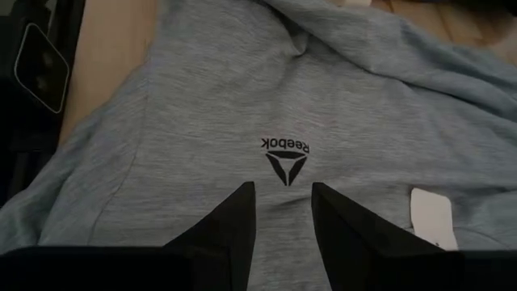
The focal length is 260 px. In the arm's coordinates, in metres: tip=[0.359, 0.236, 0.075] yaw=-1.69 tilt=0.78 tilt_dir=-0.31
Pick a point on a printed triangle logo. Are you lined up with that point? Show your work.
Printed triangle logo: pixel (284, 162)
Spot straight below the gripper: (251, 219)
Offset right in the image: about 0.027 m
Offset up in the image: about 0.046 m
Image right, in the arm's axes = (cos(yaw), sin(yaw)) = (cos(-1.69), sin(-1.69)) = (-0.119, -0.993)
Image up, in the arm's axes = (-sin(yaw), cos(yaw)) = (0.993, -0.119)
Move = offset right * image right + offset up * image up = 0.027 * (-0.119, -0.993) + 0.046 * (0.993, -0.119) = (0.042, -0.032) m
New position = tip + move = (0.359, 0.236) + (0.042, -0.032) = (0.401, 0.204) m
Distance to move = sqrt(0.042^2 + (-0.032)^2) = 0.053 m
Lined up (within 0.02 m)? 0.053 >= 0.02, so no
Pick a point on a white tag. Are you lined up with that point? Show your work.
White tag: pixel (433, 217)
Spot straight below the gripper: (251, 219)
Offset right in the image: about 0.159 m
Offset up in the image: about 0.006 m
Image right, in the arm's axes = (cos(yaw), sin(yaw)) = (cos(-1.69), sin(-1.69)) = (-0.119, -0.993)
Image up, in the arm's axes = (-sin(yaw), cos(yaw)) = (0.993, -0.119)
Move = offset right * image right + offset up * image up = 0.159 * (-0.119, -0.993) + 0.006 * (0.993, -0.119) = (-0.013, -0.159) m
New position = tip + move = (0.359, 0.236) + (-0.013, -0.159) = (0.346, 0.077) m
Distance to move = sqrt((-0.013)^2 + (-0.159)^2) = 0.160 m
Lined up (within 0.02 m)? 0.160 >= 0.02, so no
